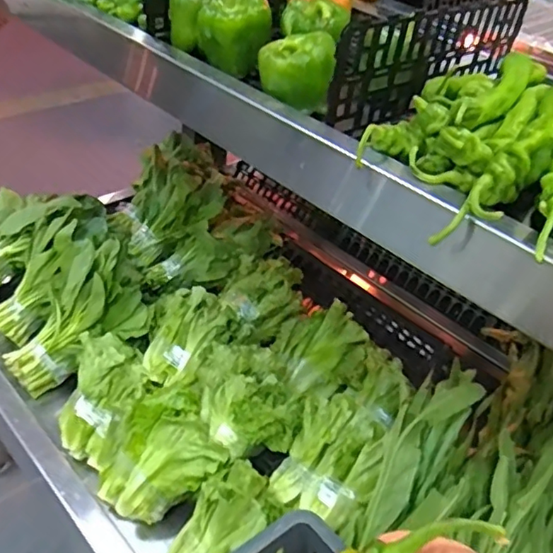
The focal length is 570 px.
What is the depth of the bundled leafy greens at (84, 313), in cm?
89.2
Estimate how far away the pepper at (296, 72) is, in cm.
60.1
